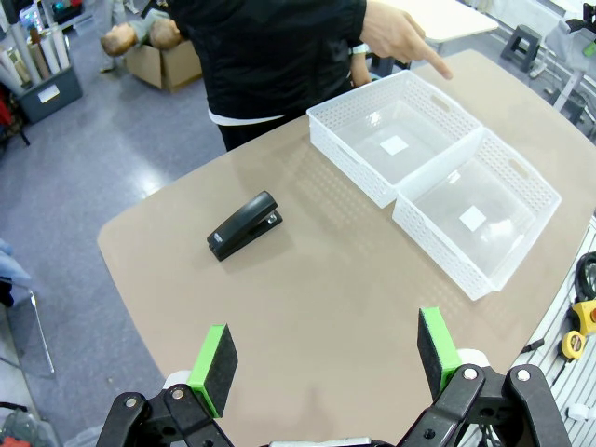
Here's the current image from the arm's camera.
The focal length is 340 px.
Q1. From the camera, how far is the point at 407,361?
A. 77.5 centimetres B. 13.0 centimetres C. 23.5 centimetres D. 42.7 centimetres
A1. D.

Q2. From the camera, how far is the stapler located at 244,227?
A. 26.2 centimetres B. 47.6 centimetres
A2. B.

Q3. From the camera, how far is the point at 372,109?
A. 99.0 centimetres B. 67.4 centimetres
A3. B.

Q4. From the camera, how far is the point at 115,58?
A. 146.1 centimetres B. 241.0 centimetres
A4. B.

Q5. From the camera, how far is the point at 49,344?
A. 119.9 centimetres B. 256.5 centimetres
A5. A.

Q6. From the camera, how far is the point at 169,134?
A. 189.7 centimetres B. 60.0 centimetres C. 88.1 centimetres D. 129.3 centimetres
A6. A.

